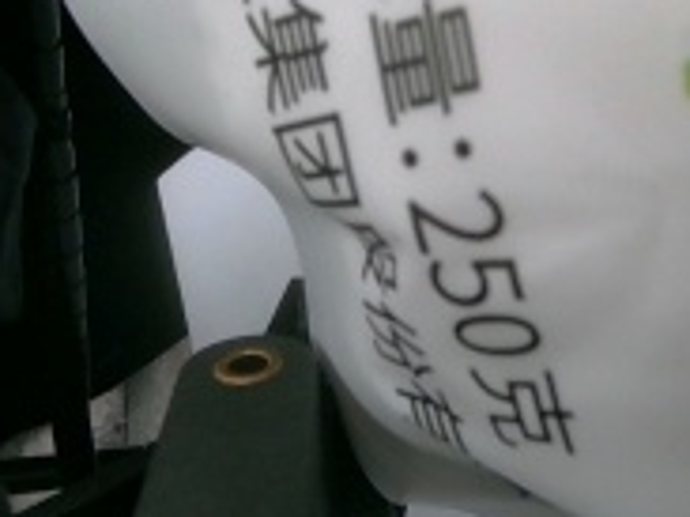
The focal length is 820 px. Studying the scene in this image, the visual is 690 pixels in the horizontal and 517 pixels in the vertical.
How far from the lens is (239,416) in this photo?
0.080 meters

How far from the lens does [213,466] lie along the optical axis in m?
0.074

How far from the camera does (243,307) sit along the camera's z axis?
0.308 m

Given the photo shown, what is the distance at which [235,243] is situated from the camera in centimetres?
33.7
